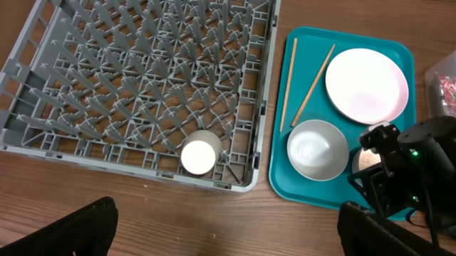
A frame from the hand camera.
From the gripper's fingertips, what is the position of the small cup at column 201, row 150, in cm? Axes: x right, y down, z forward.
(-4.2, 0.1, 27.9)

